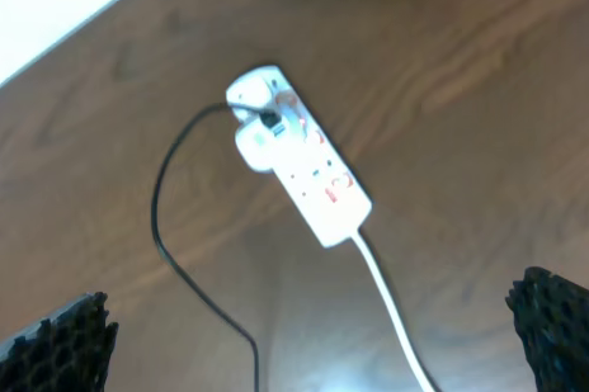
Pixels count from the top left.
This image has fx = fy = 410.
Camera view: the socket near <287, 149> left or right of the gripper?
left

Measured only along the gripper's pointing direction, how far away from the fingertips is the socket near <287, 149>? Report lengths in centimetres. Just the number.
31.0

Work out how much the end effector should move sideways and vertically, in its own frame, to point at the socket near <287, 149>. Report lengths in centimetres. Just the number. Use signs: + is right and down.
(-1.0, 8.4)

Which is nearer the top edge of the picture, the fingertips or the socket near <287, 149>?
the socket near <287, 149>

